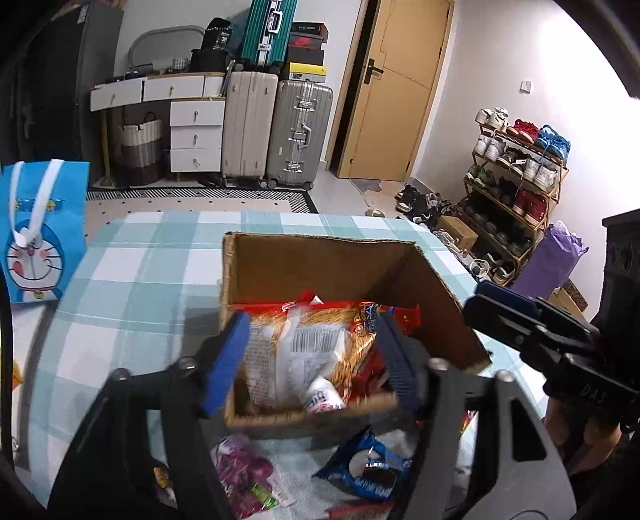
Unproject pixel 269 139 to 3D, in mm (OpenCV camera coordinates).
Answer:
(-277, -716, 1457)

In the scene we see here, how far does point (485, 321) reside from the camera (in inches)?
4.19

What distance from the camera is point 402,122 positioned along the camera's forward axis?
77.09 inches

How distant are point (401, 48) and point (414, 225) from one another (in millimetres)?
1946

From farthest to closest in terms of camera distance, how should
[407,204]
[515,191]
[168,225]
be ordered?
[407,204]
[515,191]
[168,225]

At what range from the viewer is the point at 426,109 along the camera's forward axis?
196.0cm

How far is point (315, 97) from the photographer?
4.278ft

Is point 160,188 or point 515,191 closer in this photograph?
point 515,191

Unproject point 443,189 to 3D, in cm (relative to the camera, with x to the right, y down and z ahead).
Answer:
(124.1, -57.8, 205.9)

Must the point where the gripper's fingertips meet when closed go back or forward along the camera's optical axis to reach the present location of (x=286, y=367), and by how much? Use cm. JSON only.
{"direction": "forward", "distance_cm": 2.1}

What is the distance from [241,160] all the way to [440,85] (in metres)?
2.043

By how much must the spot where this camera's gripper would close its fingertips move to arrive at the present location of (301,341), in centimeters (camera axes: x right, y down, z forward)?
(-0.7, 2.8, 3.2)

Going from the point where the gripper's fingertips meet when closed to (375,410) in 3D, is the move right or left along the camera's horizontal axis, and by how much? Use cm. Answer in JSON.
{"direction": "right", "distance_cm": 3.7}

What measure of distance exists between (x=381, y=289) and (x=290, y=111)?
1.396 meters

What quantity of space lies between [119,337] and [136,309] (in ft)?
0.146

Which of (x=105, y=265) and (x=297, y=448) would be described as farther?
(x=105, y=265)

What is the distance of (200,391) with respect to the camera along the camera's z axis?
0.066m

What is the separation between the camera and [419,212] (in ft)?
5.289

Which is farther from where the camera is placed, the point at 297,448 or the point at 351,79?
the point at 351,79

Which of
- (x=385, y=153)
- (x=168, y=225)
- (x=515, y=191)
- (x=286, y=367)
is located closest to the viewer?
(x=286, y=367)

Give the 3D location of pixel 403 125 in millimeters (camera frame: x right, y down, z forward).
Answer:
(854, -1176, 1988)

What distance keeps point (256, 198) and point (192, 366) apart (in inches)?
58.62

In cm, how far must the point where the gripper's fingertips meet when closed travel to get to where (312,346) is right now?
4.7

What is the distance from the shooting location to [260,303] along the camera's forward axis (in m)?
0.263

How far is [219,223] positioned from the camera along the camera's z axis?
403mm

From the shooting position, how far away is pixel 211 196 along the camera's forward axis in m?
1.406

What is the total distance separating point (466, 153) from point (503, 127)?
0.659m
